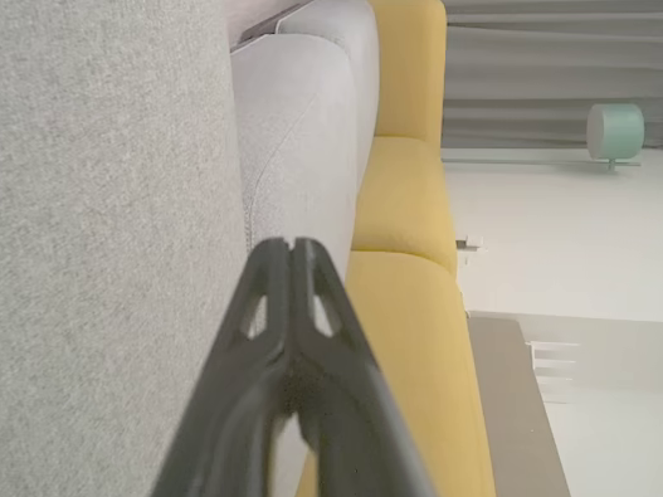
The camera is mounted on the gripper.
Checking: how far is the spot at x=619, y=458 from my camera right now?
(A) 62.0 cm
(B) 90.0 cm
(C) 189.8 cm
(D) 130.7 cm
C

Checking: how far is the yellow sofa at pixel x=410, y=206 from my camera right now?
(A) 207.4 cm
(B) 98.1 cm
A

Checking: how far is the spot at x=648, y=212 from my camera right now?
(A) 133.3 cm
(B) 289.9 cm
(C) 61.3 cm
B

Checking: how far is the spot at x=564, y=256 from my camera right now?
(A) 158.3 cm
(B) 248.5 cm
B

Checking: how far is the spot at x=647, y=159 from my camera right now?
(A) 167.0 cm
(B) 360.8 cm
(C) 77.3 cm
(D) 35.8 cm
B

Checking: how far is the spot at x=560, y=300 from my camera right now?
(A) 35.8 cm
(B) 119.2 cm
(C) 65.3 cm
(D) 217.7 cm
D

